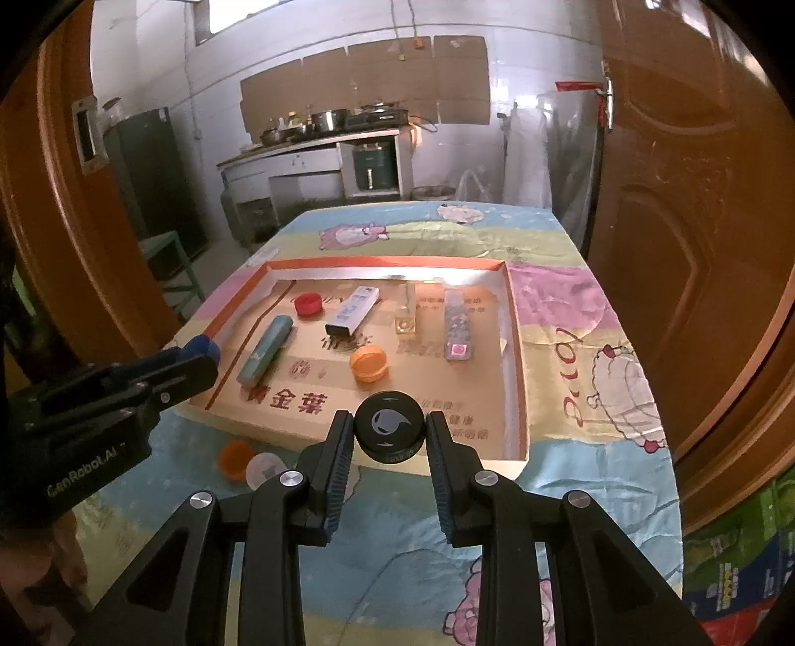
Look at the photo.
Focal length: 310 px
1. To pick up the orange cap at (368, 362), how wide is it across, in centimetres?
Approximately 3.0 centimetres
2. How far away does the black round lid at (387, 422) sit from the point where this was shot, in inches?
Approximately 4.7 inches
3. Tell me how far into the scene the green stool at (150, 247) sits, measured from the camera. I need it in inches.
Approximately 44.8 inches
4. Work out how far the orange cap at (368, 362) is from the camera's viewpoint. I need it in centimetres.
Approximately 24.6 centimetres
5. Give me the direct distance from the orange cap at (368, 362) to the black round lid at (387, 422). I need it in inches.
Approximately 5.1 inches
